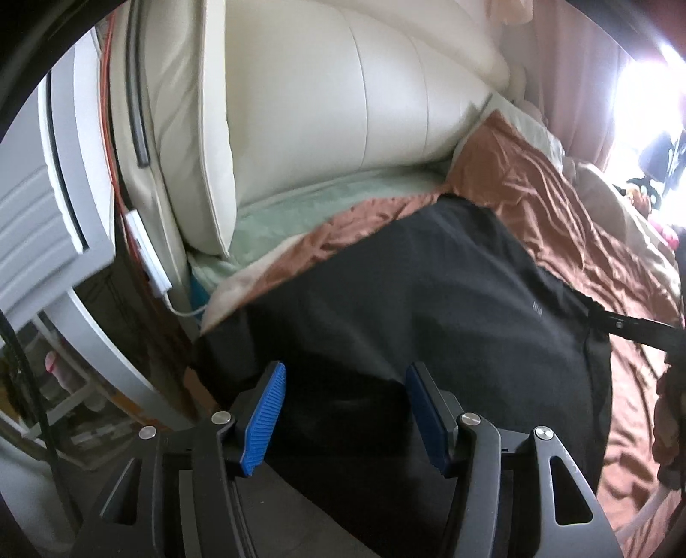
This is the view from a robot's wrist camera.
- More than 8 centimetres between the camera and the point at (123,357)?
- yes
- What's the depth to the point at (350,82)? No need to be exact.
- Close to 31 centimetres.
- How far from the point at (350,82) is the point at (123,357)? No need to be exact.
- My estimate is 47 centimetres.
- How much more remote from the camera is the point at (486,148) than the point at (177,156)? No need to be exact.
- The point at (486,148) is farther by 36 centimetres.
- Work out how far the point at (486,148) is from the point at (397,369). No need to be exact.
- ~72 centimetres
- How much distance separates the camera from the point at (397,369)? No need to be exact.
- That's 13 centimetres.
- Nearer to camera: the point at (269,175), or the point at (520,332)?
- Pretty sure it's the point at (520,332).
